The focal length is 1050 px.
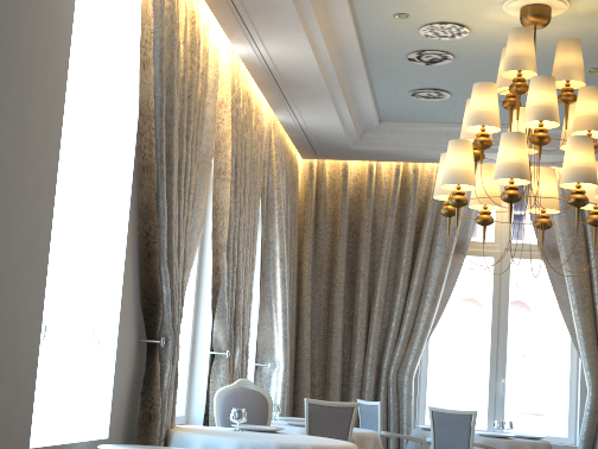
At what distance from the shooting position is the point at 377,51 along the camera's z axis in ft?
32.4

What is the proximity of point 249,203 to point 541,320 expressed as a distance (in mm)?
10663

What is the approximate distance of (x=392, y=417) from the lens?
42.0 feet

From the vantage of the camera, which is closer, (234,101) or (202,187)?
(202,187)

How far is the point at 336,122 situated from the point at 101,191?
15.9 ft

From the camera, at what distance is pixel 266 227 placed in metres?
11.9

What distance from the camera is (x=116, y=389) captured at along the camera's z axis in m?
7.01

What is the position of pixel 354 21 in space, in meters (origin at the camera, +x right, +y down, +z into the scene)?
(0.47, -1.73, 9.11)

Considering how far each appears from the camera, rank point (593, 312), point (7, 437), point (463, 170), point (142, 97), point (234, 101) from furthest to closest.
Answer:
point (593, 312), point (234, 101), point (463, 170), point (142, 97), point (7, 437)

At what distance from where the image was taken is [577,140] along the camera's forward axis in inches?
302

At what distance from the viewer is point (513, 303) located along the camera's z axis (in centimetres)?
1971

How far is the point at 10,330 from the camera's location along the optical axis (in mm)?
5211

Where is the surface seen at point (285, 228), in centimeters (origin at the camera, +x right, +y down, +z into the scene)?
(-16, 5, 1186)

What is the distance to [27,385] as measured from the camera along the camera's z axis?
18.0 ft

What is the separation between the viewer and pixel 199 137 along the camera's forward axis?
833cm

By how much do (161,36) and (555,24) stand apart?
11.5ft

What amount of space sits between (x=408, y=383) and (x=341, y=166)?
284 centimetres

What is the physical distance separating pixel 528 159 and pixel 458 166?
1.69 feet

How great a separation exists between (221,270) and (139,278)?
7.27 ft

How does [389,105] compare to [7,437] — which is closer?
[7,437]

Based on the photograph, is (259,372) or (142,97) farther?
(259,372)

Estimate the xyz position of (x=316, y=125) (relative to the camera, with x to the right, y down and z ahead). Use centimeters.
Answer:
(18, -110, 1174)

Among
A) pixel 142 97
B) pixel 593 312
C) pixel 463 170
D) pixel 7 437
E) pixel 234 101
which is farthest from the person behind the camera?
pixel 593 312
